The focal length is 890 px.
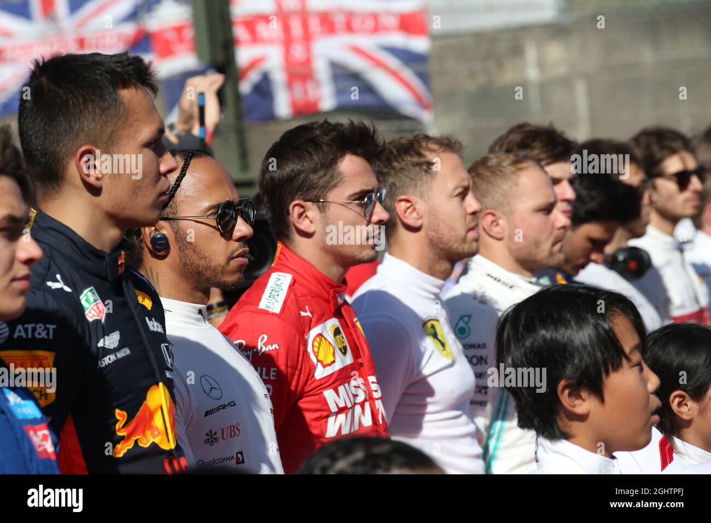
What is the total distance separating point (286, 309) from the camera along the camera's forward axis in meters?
2.98

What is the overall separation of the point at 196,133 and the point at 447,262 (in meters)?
1.52

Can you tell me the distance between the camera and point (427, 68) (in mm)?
6613

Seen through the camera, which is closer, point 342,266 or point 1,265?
point 1,265

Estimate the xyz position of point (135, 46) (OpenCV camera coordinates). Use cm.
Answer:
(-144, -141, 582)

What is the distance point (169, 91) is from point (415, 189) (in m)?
2.40

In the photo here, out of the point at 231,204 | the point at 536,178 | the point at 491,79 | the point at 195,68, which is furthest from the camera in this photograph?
the point at 491,79

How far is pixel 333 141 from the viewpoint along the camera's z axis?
10.9 ft

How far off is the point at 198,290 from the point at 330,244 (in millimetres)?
625

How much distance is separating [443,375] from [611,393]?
2.94ft

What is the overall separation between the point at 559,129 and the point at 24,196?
8039mm

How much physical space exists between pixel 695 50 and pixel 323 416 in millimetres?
7933

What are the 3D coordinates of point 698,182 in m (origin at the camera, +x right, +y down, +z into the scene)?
(2.42, -0.56, 6.29)

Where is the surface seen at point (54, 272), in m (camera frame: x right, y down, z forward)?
(-0.69, 0.03, 2.04)

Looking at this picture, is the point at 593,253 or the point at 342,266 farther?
the point at 593,253

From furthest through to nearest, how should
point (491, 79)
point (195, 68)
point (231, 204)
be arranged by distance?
point (491, 79)
point (195, 68)
point (231, 204)

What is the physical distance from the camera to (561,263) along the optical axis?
181 inches

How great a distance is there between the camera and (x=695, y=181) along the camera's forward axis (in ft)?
20.6

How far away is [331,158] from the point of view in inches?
131

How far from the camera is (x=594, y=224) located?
5277 millimetres

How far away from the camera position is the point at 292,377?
9.48 ft

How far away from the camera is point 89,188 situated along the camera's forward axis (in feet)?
7.20
